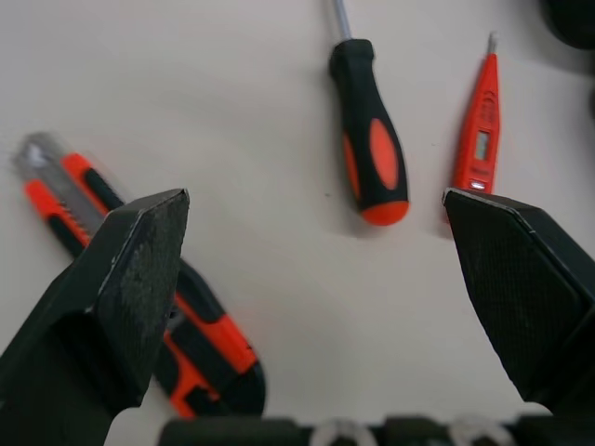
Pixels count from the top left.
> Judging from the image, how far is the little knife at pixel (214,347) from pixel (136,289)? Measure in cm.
about 8.9 centimeters
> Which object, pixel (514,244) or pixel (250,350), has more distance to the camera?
pixel (250,350)
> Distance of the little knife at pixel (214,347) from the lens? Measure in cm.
about 14.6 centimeters
